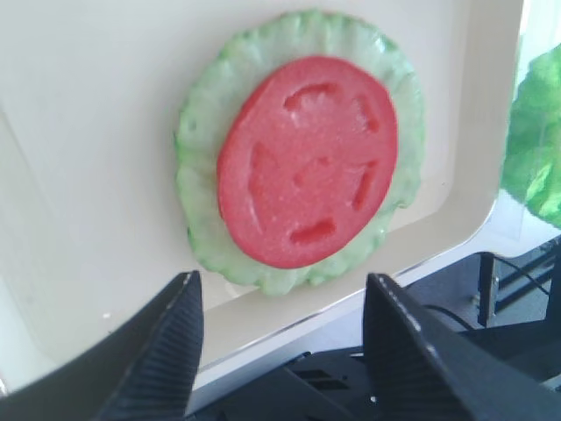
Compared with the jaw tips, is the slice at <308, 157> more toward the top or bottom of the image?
Top
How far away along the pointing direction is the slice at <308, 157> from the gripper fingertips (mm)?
Approximately 57 mm
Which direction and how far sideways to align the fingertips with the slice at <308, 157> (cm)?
1.0 cm right
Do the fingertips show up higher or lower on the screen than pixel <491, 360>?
Higher
